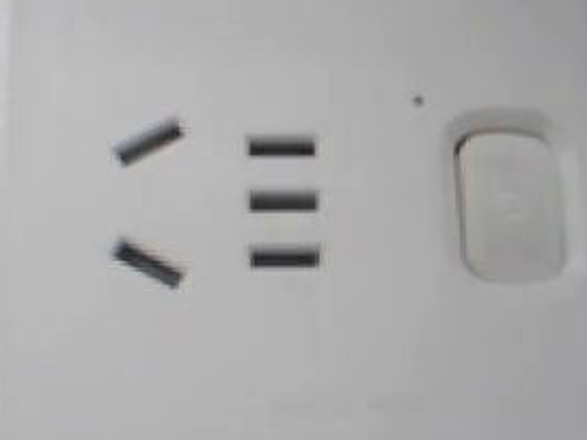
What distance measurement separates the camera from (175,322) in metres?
0.105

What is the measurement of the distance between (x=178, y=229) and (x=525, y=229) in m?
0.037

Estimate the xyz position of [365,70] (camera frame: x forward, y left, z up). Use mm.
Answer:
(116, -8, 16)

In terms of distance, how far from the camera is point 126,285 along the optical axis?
0.106 metres

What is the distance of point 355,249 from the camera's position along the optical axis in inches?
4.31

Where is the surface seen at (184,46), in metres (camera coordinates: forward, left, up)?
(0.115, 0.012, 0.019)

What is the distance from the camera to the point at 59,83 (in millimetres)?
114

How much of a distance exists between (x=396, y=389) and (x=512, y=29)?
44 millimetres

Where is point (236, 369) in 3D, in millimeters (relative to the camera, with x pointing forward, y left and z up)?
(103, 6, -15)

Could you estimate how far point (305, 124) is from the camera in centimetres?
11.4

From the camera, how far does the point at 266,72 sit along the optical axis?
11.5 cm

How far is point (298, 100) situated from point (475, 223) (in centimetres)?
2.3

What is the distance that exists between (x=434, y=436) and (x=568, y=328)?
0.018 m

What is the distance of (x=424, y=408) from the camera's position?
10.4 cm

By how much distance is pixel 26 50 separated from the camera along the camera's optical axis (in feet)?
0.381

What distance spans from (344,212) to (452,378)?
0.020 metres

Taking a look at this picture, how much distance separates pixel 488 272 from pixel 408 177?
0.043ft

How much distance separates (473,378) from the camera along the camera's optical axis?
106 mm
